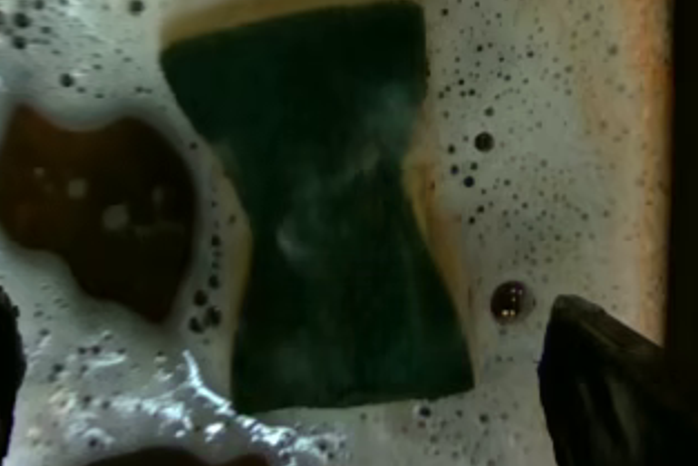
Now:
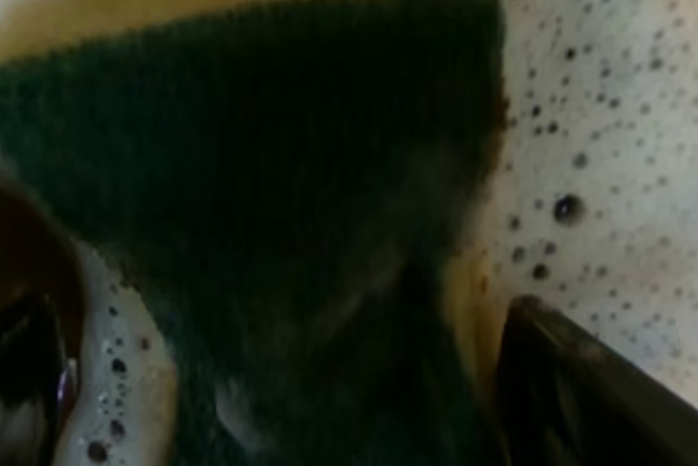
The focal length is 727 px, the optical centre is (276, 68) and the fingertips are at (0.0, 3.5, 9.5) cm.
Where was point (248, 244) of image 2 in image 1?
[294, 137]
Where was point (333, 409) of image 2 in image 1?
[341, 235]
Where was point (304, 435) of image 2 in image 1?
[324, 250]
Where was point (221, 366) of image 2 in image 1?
[280, 209]
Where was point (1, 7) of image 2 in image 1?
[159, 20]
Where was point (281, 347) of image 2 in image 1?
[312, 195]
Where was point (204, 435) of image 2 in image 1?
[269, 256]
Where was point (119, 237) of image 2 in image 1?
[226, 136]
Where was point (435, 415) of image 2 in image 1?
[399, 243]
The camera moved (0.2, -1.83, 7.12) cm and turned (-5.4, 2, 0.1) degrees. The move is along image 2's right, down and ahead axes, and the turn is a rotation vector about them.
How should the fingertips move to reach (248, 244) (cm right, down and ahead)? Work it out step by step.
Match in image 1: (294, 137)
Lens distortion: small
Corrected for the turn = (294, 137) rotated by (5.4, -2, -0.1) degrees = (269, 68)
Disparity in y = 68 - 244 = -176 px
Pixels from centre = 68 - 68 = 0 px
Depth = (focal length × move down - pixels from centre × move ahead) / disparity = (727 × (-1.83) - 0 × 7.12) / (-176) = (-1330.41 - 0) / (-176) = -1330.41 / (-176) = 7.6 cm
Right of the camera = (x - centre x) × depth / focal length = (248 - 276) × 7.6 / 727 = -0.3 cm
Down from the camera = (y - centre y) × depth / focal length = (244 - 68) × 7.6 / 727 = 1.8 cm
From the fingertips = (right, down, depth) - fingertips = (-0.3, 1.8, 7.6) - (0.0, 3.5, 9.5) = (-0.3, -1.7, -1.9) cm
Between the fingers? no
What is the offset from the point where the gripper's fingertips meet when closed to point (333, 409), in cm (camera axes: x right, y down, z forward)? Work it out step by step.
Match in image 1: (341, 235)
Lens distortion: small
Corrected for the turn = (341, 235) rotated by (5.4, -2, -0.1) degrees = (315, 164)
Disparity in y = 164 - 409 = -245 px
Pixels from centre = 164 - 68 = 96 px
Depth = (focal length × move down - pixels from centre × move ahead) / disparity = (727 × (-1.83) - 96 × 7.12) / (-245) = (-1330.41 - 683.52) / (-245) = -2013.93 / (-245) = 8.2 cm
Right of the camera = (x - centre x) × depth / focal length = (333 - 276) × 8.2 / 727 = 0.6 cm
Down from the camera = (y - centre y) × depth / focal length = (409 - 68) × 8.2 / 727 = 3.8 cm
From the fingertips = (right, down, depth) - fingertips = (0.6, 3.8, 8.2) - (0.0, 3.5, 9.5) = (0.6, 0.3, -1.3) cm
Between the fingers? yes
